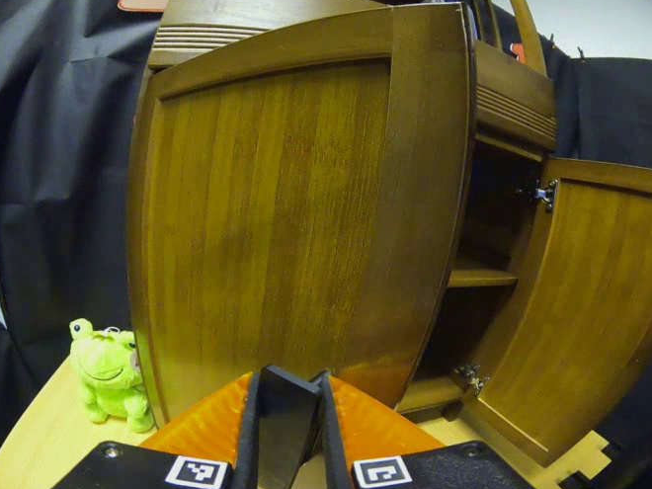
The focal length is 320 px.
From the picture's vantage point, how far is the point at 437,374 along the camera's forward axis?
22.31 inches

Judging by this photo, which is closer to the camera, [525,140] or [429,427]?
[525,140]

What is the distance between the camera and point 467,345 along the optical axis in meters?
0.54

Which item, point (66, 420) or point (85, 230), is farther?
point (85, 230)

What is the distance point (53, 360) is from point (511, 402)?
985mm

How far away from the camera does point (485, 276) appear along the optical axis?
427mm

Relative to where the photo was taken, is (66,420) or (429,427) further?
(429,427)

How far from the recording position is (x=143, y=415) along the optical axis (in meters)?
0.38

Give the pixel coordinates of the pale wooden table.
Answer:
[42, 458]

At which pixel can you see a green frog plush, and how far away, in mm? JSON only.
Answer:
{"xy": [109, 369], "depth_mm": 364}

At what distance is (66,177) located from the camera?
48.4 centimetres

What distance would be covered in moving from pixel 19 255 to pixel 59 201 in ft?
0.54

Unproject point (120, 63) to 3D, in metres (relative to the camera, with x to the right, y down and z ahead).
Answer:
(-0.444, -0.457, 0.480)

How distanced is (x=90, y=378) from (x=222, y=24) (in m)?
0.57

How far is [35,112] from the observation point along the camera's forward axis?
382 mm

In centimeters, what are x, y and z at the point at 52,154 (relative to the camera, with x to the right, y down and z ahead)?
(-55.9, -20.9, 44.7)

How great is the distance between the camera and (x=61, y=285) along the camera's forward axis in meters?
0.53

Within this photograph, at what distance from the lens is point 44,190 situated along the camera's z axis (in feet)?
1.48

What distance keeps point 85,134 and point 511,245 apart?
2.788ft
